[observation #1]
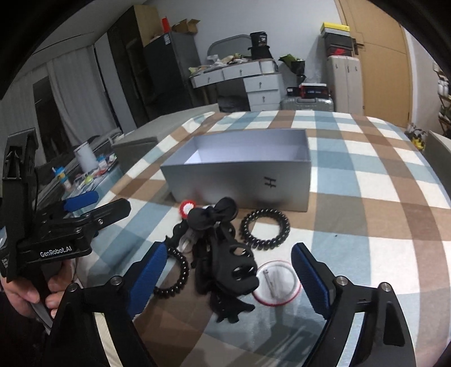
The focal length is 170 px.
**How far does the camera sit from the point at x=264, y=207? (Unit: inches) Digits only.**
7.9

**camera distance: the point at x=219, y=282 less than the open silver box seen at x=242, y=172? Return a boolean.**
true

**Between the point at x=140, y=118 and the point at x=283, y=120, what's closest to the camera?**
point at x=283, y=120

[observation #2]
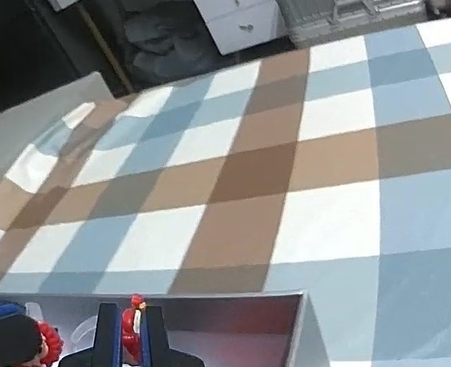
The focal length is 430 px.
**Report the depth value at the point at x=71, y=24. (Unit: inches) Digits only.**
74.2

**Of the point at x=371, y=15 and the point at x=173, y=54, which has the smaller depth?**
point at x=371, y=15

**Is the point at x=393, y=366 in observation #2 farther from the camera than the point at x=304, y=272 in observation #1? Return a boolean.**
true

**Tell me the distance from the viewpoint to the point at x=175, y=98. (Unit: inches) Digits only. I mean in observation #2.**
20.8

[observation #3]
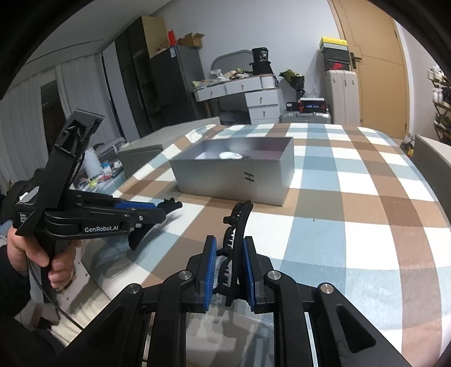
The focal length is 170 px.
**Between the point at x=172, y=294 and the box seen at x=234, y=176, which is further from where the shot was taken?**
box seen at x=234, y=176

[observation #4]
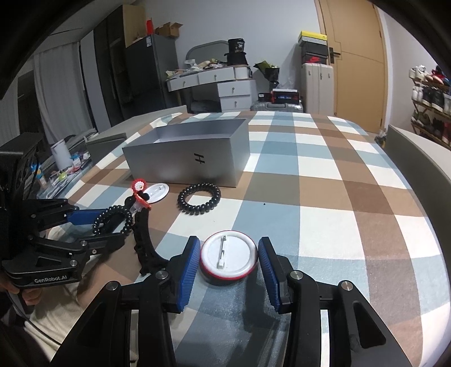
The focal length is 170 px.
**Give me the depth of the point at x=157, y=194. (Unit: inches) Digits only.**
8.7

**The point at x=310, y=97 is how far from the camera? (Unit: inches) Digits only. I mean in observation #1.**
45.0

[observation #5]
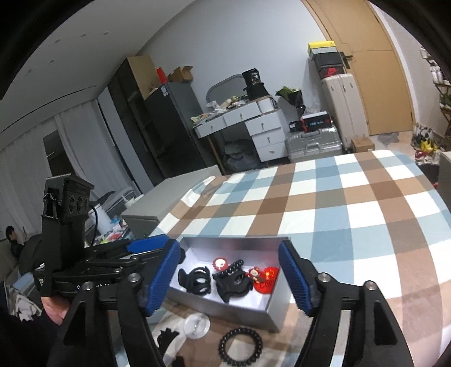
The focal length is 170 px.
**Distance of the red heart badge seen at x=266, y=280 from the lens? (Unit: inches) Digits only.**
8.0

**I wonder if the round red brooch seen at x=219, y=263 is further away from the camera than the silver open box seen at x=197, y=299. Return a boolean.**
true

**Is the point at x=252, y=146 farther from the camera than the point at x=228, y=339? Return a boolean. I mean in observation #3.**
true

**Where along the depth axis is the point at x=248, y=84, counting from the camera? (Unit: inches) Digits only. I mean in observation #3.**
58.6

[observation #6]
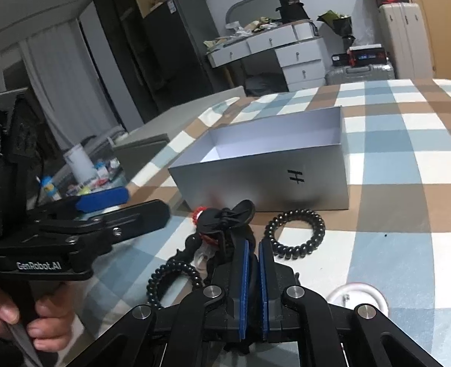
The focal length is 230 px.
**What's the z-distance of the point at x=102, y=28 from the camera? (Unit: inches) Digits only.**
86.4

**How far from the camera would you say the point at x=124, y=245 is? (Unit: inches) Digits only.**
11.0

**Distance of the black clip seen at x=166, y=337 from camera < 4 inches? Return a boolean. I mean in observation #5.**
false

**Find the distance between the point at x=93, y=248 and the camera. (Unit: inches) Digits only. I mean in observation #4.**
4.7

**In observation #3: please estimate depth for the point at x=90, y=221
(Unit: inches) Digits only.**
4.1

